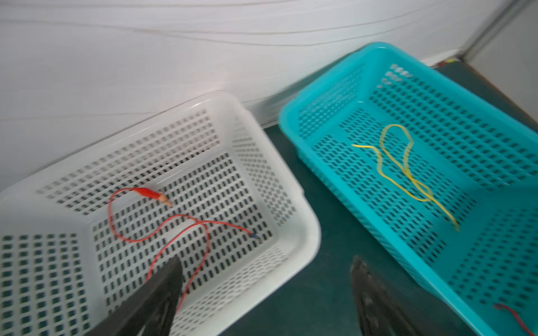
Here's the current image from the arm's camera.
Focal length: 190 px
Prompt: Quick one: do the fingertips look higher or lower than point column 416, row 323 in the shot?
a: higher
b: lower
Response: a

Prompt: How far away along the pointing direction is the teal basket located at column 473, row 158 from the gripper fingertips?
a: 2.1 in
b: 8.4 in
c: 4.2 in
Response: b

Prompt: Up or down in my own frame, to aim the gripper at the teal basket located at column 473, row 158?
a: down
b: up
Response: a

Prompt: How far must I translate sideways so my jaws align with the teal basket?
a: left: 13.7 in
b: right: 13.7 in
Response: b

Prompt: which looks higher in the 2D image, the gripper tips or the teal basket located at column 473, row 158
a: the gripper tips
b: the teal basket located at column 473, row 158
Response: b

